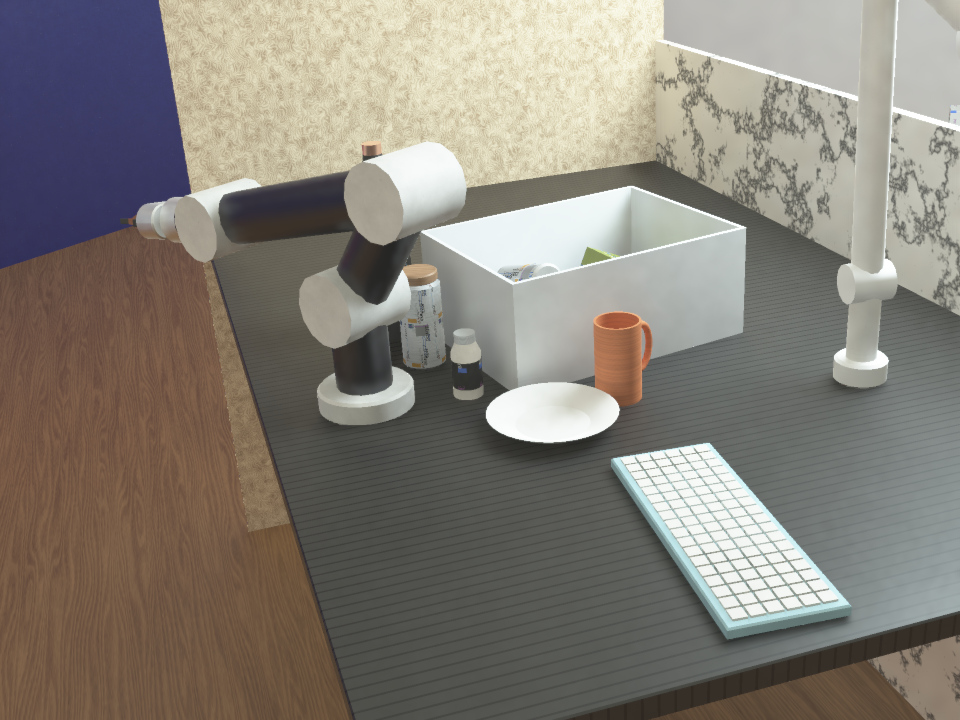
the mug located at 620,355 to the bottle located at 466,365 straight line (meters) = 0.2
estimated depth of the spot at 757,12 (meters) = 4.8
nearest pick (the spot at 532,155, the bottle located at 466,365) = bottle located at 466,365
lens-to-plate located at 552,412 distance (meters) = 1.6
